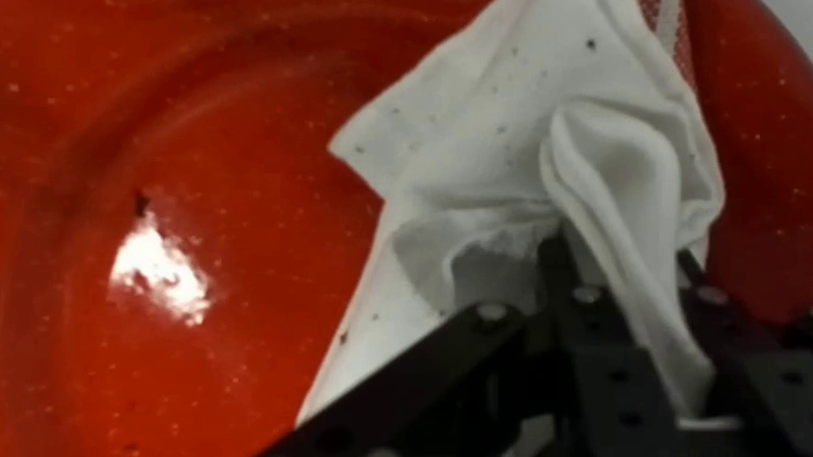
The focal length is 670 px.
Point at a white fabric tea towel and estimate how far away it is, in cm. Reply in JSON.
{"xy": [538, 129], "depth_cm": 14.7}
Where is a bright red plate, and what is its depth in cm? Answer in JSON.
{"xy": [138, 217], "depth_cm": 17.9}
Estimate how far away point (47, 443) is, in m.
0.185
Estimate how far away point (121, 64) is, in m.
0.161
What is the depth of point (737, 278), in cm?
18.0
